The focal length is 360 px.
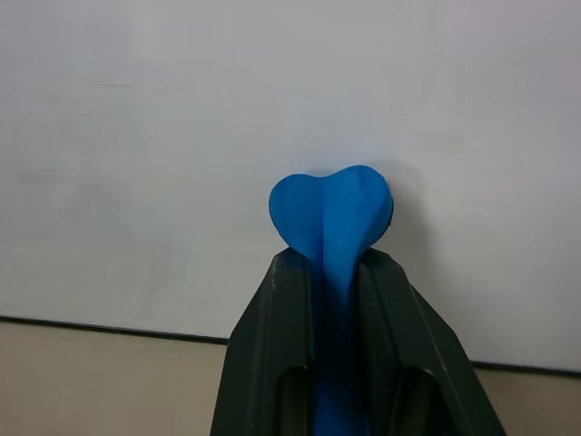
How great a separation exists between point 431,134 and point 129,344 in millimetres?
146

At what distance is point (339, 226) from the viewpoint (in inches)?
3.44

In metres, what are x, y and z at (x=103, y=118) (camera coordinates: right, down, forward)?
(-0.056, -0.031, 0.110)

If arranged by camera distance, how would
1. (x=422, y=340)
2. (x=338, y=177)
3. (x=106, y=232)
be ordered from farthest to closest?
(x=106, y=232)
(x=338, y=177)
(x=422, y=340)

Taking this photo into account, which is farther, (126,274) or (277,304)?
(126,274)

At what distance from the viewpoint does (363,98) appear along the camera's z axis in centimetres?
9.8

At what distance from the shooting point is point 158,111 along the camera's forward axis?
10.6 centimetres

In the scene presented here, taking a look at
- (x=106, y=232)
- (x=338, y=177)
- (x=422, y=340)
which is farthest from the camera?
(x=106, y=232)

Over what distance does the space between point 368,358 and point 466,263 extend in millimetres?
65

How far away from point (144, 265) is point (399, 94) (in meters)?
0.104

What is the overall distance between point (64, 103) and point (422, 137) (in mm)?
107

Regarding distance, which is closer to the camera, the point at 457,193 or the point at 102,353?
the point at 457,193

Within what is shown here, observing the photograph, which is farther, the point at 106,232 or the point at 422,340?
the point at 106,232

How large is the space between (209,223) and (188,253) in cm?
1.5

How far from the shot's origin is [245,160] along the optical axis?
0.109 metres

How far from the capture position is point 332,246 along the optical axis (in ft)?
0.281

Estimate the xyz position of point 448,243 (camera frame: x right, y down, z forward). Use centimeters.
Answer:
(5.2, 0.8, 11.3)

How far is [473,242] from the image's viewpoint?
0.112m

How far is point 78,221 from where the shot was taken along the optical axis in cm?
12.8

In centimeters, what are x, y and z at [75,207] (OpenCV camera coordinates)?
(-7.4, -0.4, 12.5)

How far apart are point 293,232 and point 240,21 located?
5.7 centimetres

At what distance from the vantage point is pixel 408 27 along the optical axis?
0.089 metres

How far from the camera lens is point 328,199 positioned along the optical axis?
0.093 m
